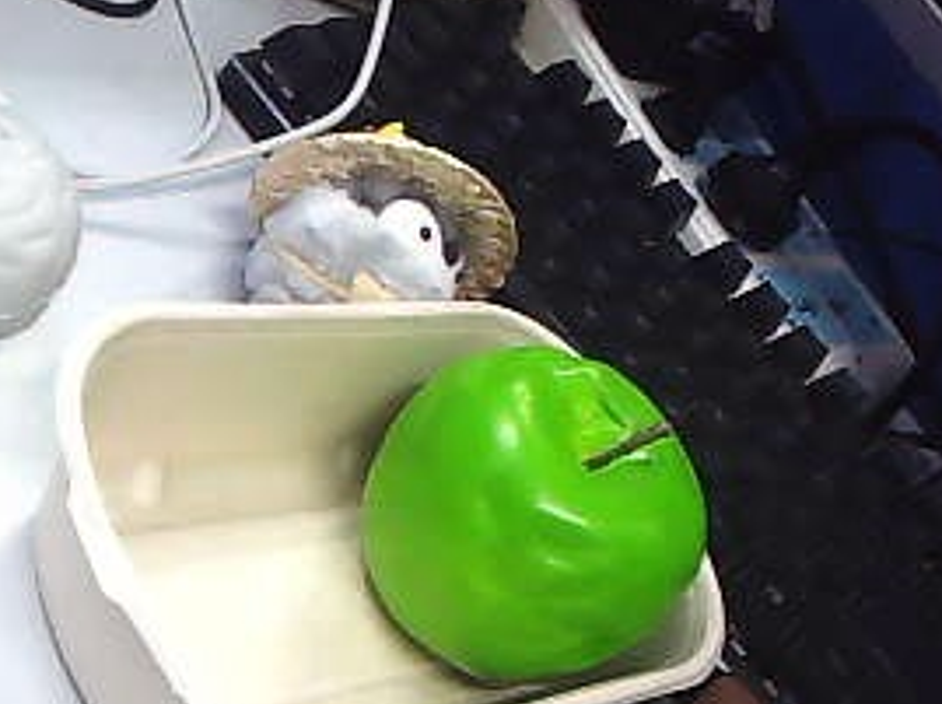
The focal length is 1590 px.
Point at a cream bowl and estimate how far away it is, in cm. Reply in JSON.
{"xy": [197, 576], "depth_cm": 37.6}
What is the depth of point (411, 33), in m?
0.524
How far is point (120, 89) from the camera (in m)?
0.477
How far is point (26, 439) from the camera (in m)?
0.374
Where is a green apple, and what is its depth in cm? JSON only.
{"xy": [530, 516], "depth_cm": 36.2}
